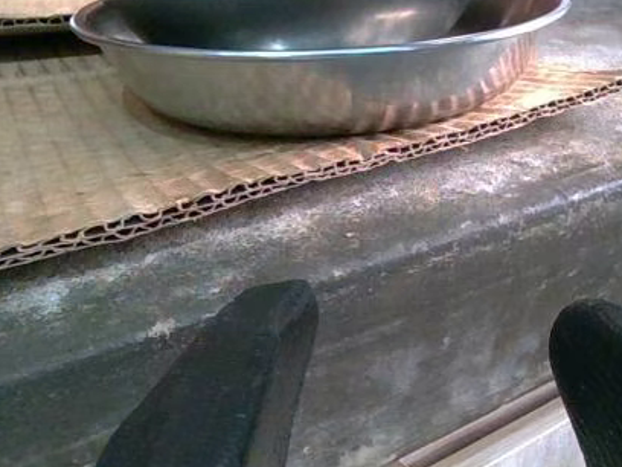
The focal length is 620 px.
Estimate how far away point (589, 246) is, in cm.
18.6
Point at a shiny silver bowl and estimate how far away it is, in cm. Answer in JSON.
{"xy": [383, 87], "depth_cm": 16.5}
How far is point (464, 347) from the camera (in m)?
0.176
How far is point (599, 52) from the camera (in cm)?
30.9
